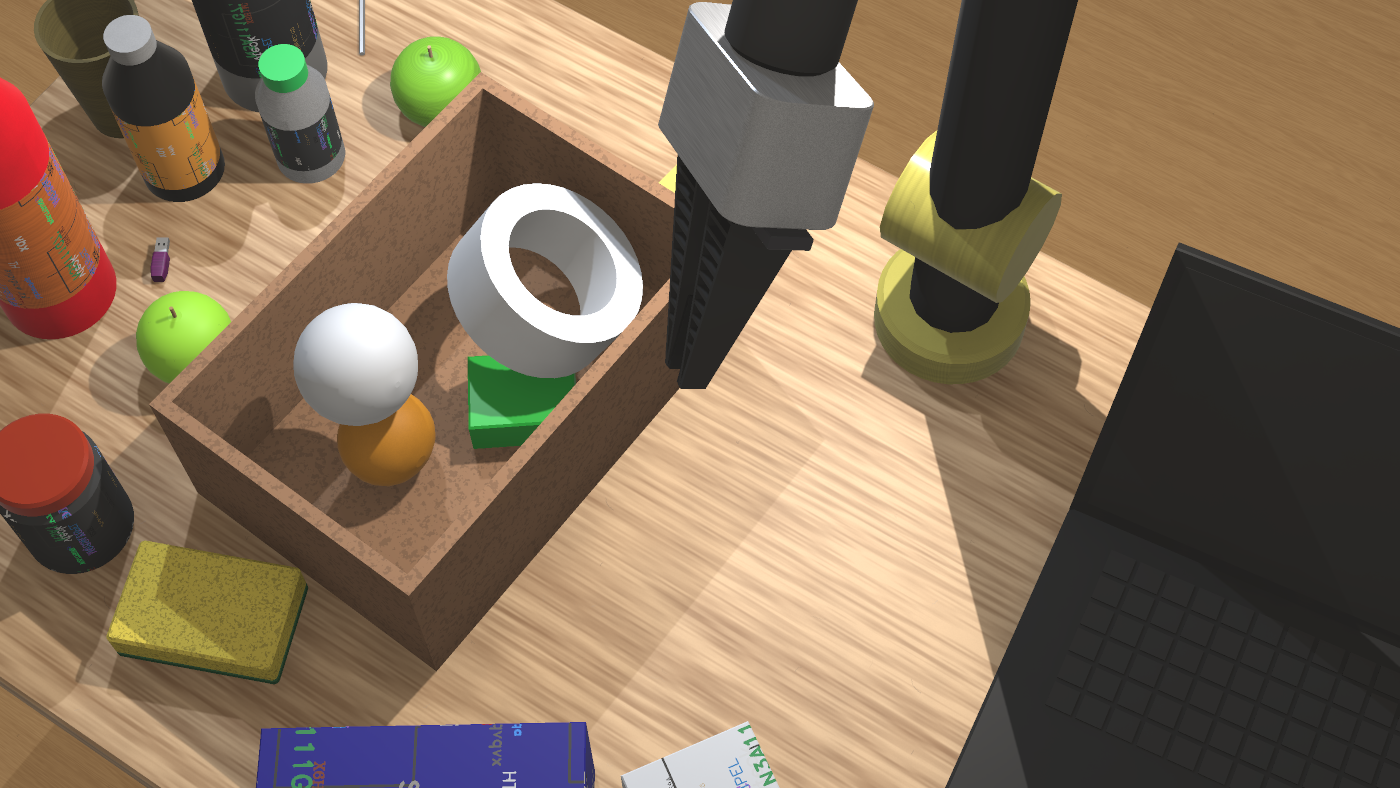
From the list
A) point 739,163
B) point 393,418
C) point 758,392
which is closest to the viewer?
point 739,163

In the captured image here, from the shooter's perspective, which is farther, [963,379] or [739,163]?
[963,379]

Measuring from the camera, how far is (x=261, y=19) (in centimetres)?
128.9

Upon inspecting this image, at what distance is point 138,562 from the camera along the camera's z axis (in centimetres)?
118.1

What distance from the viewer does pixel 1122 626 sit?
1.173 metres

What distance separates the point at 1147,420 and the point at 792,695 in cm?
26.8

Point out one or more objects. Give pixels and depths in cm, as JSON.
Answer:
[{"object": "bottle", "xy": [298, 116], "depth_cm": 128.2}, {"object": "block", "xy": [508, 402], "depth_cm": 122.6}]

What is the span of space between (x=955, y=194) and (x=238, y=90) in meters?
0.536

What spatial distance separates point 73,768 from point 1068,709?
123.9cm

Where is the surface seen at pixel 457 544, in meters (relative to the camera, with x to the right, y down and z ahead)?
(-0.136, 0.084, 1.090)

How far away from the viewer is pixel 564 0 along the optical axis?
2485mm

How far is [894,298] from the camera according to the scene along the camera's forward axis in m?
1.258

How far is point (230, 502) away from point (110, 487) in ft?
0.233

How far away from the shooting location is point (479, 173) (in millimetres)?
1296

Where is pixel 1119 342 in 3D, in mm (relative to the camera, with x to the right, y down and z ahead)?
(277, -34, 1281)

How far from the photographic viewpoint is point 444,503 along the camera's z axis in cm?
122.6

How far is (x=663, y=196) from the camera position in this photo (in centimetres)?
119.5

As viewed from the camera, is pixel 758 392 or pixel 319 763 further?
pixel 758 392
